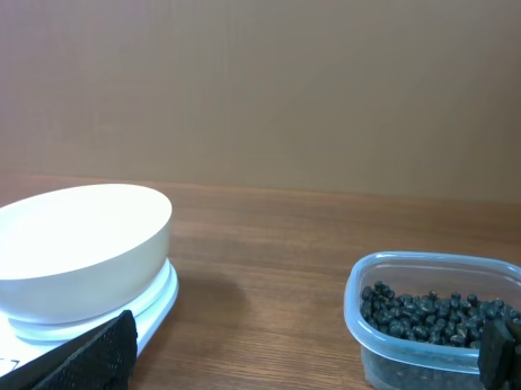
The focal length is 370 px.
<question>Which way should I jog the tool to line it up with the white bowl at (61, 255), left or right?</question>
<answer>Left.</answer>
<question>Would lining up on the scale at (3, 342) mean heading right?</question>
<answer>Nope.</answer>
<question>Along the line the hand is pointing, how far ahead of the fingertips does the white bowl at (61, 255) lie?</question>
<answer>24 centimetres.</answer>
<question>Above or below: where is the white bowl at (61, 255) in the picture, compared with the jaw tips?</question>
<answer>Above.</answer>
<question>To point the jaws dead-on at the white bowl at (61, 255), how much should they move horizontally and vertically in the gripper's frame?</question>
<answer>Left: 26 centimetres; down: 13 centimetres.</answer>
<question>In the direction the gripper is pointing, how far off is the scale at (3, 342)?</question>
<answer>15 centimetres.</answer>
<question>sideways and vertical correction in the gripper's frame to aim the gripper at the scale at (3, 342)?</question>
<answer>Left: 26 centimetres; down: 16 centimetres.</answer>
